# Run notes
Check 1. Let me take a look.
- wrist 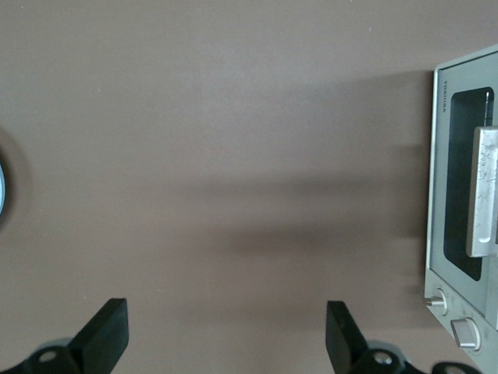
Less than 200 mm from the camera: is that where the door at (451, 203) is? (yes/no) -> No.
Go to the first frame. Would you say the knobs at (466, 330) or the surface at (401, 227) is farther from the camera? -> The surface at (401, 227).
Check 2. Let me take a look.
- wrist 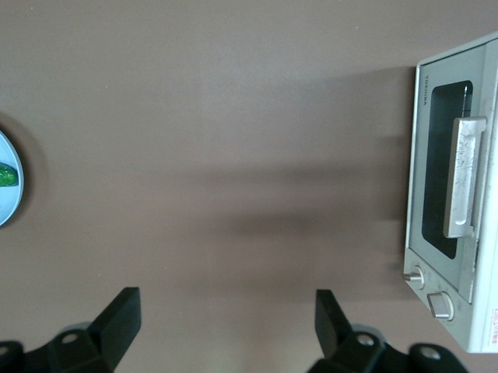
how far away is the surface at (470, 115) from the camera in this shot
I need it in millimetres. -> 336 mm.
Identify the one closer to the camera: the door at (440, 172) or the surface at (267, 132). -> The door at (440, 172).
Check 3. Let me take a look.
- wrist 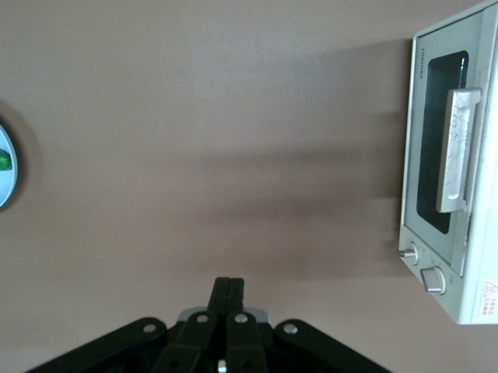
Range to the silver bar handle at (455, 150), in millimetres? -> 320 mm.
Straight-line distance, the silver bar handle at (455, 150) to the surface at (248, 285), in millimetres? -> 425 mm.
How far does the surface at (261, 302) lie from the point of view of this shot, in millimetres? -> 602 mm.
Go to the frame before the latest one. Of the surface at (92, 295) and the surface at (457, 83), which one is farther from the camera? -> The surface at (92, 295).
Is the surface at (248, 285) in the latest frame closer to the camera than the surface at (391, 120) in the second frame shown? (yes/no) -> No.
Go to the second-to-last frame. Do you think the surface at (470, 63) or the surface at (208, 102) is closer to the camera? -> The surface at (470, 63).
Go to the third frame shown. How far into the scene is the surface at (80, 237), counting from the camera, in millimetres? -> 576 mm.
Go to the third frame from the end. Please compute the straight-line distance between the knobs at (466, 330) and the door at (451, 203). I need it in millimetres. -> 158 mm.
